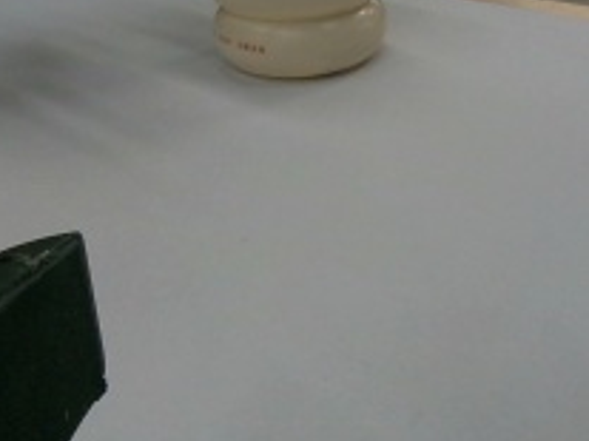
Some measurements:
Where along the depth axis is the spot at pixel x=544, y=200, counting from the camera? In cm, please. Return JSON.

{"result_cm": 23.6}

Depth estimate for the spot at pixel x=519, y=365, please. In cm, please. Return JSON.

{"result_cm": 16.8}

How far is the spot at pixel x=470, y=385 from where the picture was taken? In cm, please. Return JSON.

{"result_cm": 16.5}

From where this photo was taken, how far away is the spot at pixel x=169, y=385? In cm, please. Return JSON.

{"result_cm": 17.9}

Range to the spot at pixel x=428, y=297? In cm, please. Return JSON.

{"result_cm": 19.7}

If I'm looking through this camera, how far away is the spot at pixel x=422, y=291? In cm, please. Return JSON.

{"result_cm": 20.0}

